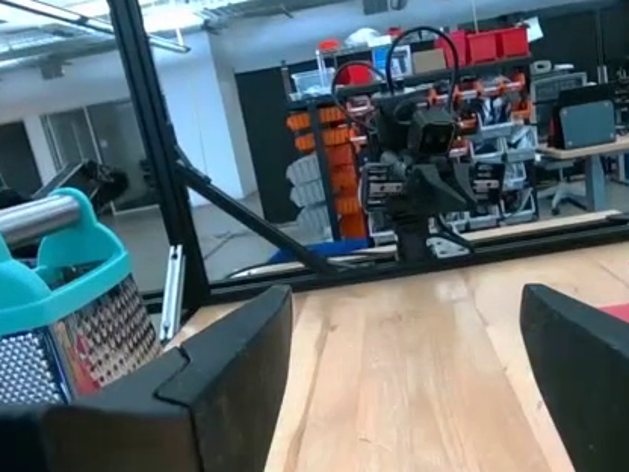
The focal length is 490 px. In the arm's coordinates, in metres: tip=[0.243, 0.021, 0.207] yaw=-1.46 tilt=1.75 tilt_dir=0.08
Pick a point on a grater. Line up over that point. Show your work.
Grater: pixel (44, 329)
Where the gripper would land: below the picture
Error right in the picture ≈ -0.201 m
Error up in the picture ≈ 0.158 m
Picture right, in the arm's axes = (cos(yaw), sin(yaw)) = (cos(-1.46), sin(-1.46)) = (0.111, -0.994)
Picture up, in the arm's axes = (-sin(yaw), cos(yaw)) = (0.994, 0.111)
Move = error right × picture right + error up × picture up = -0.201 × (0.111, -0.994) + 0.158 × (0.994, 0.111) = (0.135, 0.217) m
Target = tip + move = (0.243, 0.021) + (0.135, 0.217) = (0.378, 0.238) m
Length of the move = √(0.135² + 0.217²) = 0.256 m
Lined up before the move (within 0.02 m)? 0.256 ≥ 0.02, so no
